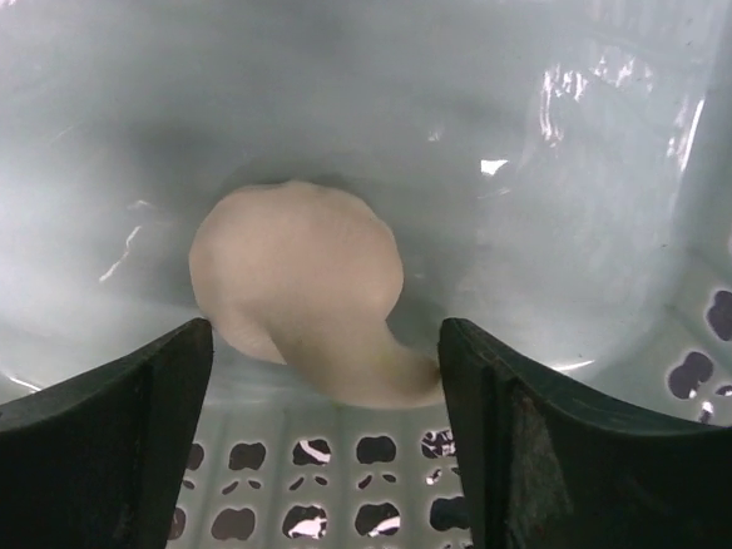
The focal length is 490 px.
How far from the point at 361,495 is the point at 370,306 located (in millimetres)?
64

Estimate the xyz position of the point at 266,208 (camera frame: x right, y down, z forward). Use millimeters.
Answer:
(-25, -16, 122)

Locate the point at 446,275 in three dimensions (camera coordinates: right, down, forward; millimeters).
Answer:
(25, 0, 152)

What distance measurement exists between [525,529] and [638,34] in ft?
0.354

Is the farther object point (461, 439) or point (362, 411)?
point (362, 411)

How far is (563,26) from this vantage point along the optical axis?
4.41 inches

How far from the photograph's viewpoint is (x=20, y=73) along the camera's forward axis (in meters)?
0.117

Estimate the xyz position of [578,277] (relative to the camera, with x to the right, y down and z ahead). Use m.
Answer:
(0.065, 0.001, 0.151)

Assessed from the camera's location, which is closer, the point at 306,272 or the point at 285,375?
the point at 306,272

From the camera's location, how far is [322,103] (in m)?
0.123

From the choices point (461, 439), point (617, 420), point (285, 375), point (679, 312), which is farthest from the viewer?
point (285, 375)

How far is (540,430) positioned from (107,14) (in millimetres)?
125

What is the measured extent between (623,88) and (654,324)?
2.97 inches

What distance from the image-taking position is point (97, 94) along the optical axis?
121mm

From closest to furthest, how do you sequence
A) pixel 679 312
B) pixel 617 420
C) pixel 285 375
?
pixel 617 420 < pixel 679 312 < pixel 285 375

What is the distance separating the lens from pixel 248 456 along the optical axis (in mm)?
167

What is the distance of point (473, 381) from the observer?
0.111 meters

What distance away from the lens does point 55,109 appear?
0.402 feet

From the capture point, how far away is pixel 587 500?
63mm

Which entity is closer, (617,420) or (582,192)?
(617,420)

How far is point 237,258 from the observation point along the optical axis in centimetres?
12.6

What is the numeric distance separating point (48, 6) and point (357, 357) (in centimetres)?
11.2

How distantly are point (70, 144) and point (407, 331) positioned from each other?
0.372 ft
